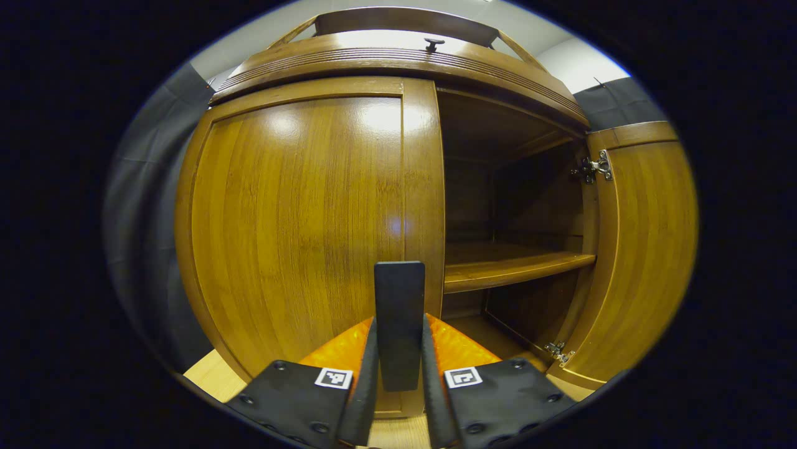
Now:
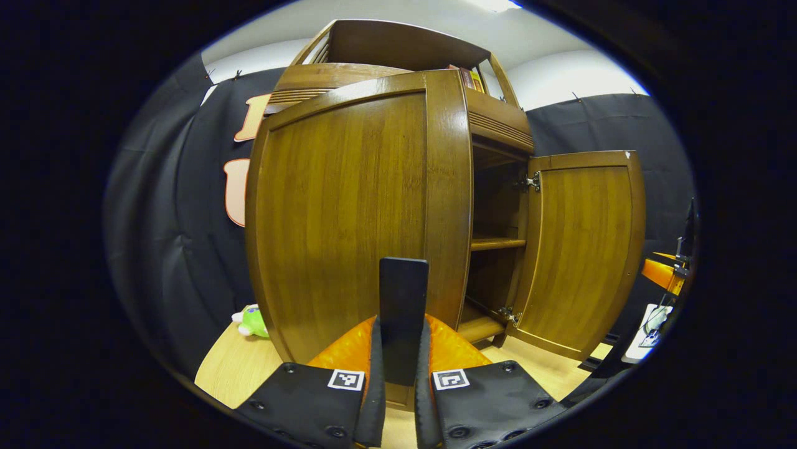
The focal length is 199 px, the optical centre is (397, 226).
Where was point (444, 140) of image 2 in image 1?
moved
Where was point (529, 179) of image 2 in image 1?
[594, 163]
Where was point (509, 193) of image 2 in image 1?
[566, 186]
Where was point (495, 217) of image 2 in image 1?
[548, 222]
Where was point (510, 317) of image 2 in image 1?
[559, 355]
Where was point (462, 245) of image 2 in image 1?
moved
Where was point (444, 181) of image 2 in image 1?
moved
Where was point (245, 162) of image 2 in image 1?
hidden
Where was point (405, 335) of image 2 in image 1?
on the gripper
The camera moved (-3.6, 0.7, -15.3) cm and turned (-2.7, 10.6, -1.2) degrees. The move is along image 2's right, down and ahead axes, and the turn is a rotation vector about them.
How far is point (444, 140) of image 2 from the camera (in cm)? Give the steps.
In image 1: it moved, so can't triangulate
Depth ≈ 14.8 cm
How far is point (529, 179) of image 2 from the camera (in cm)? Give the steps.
In image 1: (594, 163)
Lens distortion: too large to triangulate
Depth ≈ 37.7 cm
